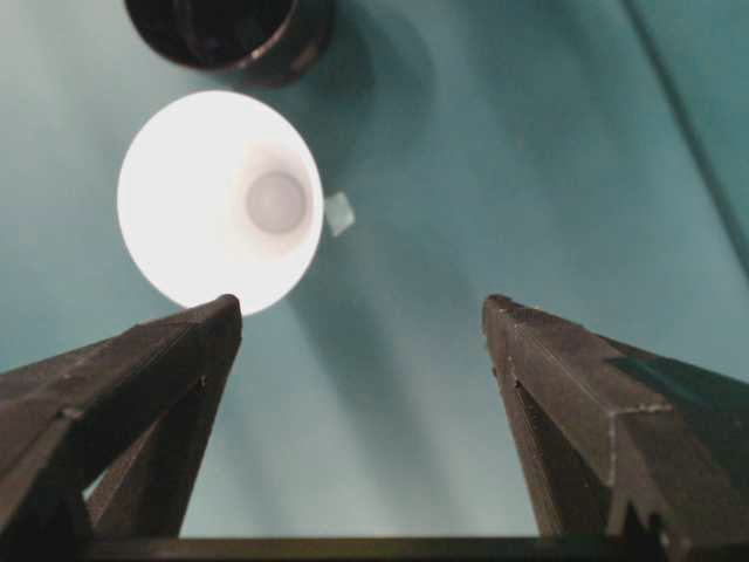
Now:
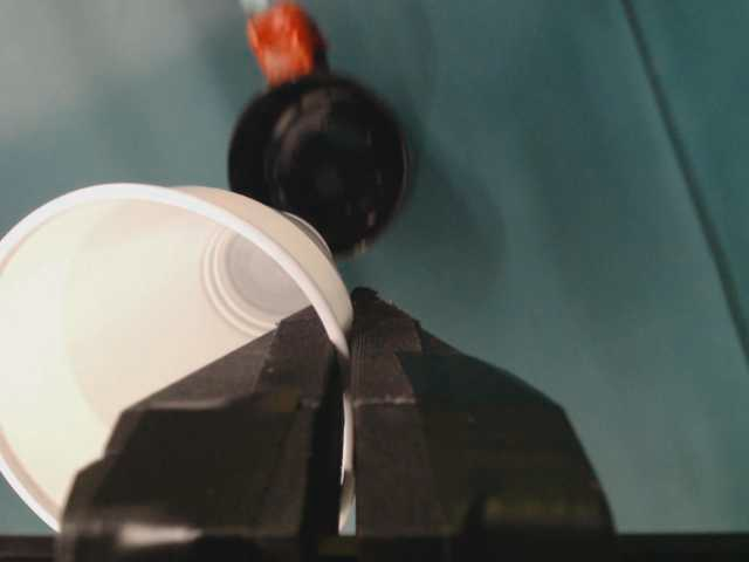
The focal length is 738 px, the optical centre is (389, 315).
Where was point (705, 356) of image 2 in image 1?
[669, 179]
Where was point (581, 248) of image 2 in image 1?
[521, 67]
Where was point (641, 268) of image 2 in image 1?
[590, 84]
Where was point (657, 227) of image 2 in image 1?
[603, 36]
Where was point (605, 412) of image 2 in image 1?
[563, 251]
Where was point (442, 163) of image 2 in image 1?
out of view
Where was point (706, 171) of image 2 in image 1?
out of view
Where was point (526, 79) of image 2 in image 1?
out of view
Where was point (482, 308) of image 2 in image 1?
[420, 143]
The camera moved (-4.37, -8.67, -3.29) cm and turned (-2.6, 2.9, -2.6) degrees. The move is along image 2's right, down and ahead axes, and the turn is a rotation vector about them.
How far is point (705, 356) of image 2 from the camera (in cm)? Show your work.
In image 1: (669, 179)
Lens distortion: small
With the camera's turn undone = (669, 179) rotated by (2.6, -2.9, 2.6) degrees = (636, 159)
Parallax in y = 159 - 356 = -197 px
Pixels from centre = 159 - 315 = -156 px
Depth = (focal length * move down - pixels from centre * move ahead) / parallax = (738 * (-8.67) - (-156) * (-3.29)) / (-197) = (-6398.46 - 513.24) / (-197) = -6911.7 / (-197) = 35.1 cm
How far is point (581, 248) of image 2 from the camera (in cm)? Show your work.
In image 1: (521, 67)
Lens distortion: small
With the camera's turn undone = (521, 67) rotated by (2.6, -2.9, 2.6) degrees = (497, 37)
Parallax in y = 37 - 248 = -211 px
Pixels from centre = 37 - 315 = -278 px
Depth = (focal length * move down - pixels from centre * move ahead) / parallax = (738 * (-8.67) - (-278) * (-3.29)) / (-211) = (-6398.46 - 914.62) / (-211) = -7313.08 / (-211) = 34.7 cm
